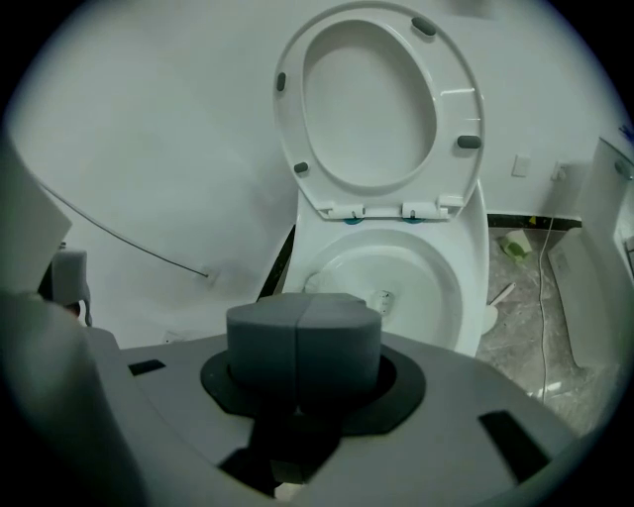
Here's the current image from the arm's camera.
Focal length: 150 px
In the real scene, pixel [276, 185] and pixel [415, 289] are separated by 32.7 in, point to point.
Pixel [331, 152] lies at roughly 10.7 in from the camera.
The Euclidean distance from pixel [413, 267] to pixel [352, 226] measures 7.0 in.
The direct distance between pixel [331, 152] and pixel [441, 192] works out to 8.9 in.
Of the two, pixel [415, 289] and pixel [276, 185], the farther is pixel [276, 185].
